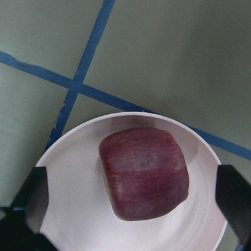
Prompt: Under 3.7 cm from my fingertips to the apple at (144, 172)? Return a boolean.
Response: False

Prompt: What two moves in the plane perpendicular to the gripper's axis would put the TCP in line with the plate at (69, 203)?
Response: 5.5 cm left; 8.2 cm down.

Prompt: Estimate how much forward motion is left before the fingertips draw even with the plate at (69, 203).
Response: 10.4 cm.

